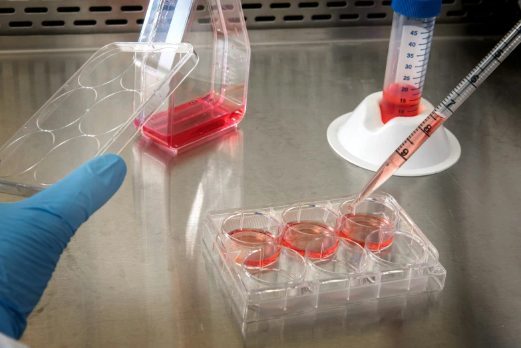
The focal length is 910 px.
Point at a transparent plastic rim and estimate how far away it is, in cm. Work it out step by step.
Location: (337, 273)
Endpoints: (305, 258), (366, 257)
Size in the image = √((366 - 305)² + (258 - 257)²) = 61 px
Actual size ≈ 3.4 cm
Distance from the camera = focal length · actual size / size in the image = 910 · 3.4 / 61 = 50.7 cm
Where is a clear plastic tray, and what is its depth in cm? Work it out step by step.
Location: (319, 282)
Endpoints: (221, 274), (444, 270)
Size in the image = √((444 - 221)² + (274 - 270)²) = 223 px
Actual size ≈ 12.3 cm
Distance from the camera = focal length · actual size / size in the image = 910 · 12.3 / 223 = 50.2 cm
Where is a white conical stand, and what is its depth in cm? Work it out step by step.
Location: (387, 137)
Endpoints: (329, 127), (460, 153)
Size in the image = √((460 - 329)² + (153 - 127)²) = 134 px
Actual size ≈ 9.2 cm
Distance from the camera = focal length · actual size / size in the image = 910 · 9.2 / 134 = 62.5 cm
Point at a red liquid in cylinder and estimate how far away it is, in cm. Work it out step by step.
Location: (306, 236)
Endpoints: (284, 234), (337, 244)
Size in the image = √((337 - 284)² + (244 - 234)²) = 54 px
Actual size ≈ 3.1 cm
Distance from the camera = focal length · actual size / size in the image = 910 · 3.1 / 54 = 52.2 cm
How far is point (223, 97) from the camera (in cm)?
64.8
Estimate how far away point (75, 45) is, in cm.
75.5
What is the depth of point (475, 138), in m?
0.66
